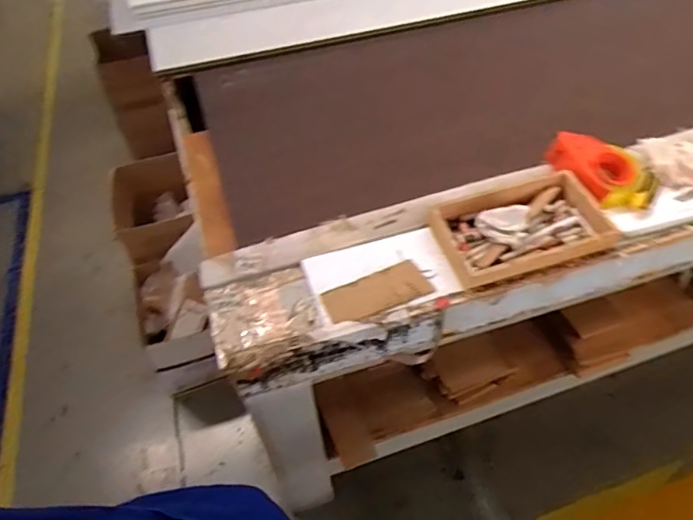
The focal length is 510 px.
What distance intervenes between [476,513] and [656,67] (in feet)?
5.376

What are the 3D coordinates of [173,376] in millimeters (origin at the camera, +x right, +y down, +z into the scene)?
(-524, 351, 1555)

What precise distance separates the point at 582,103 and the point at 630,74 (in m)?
0.183

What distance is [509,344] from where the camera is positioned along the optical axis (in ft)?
4.193

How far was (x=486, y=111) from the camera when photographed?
180.2 cm

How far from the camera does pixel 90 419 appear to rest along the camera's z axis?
1.498 m

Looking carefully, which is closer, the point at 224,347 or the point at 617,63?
the point at 224,347

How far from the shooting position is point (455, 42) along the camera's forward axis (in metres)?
1.675

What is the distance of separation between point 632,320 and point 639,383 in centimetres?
24.1

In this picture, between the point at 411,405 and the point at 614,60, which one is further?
the point at 614,60

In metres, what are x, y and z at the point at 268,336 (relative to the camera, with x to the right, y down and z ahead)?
(-0.129, 0.126, 0.845)

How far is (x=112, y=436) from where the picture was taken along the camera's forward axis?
1.515 metres

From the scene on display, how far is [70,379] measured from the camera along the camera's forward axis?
150.9 cm

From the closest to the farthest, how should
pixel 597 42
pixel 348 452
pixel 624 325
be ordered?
1. pixel 348 452
2. pixel 624 325
3. pixel 597 42

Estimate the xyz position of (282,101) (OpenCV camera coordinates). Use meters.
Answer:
(-0.159, -0.397, 1.284)

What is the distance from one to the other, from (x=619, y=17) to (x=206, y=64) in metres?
1.439

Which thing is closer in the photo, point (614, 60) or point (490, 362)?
point (490, 362)

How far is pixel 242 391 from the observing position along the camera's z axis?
0.827m

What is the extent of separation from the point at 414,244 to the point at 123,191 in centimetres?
97.5

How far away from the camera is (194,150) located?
1.201 meters

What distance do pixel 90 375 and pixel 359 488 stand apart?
0.849 m

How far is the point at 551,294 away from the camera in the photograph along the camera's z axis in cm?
91.4

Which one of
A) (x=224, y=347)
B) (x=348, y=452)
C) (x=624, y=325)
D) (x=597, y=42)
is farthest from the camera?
(x=597, y=42)
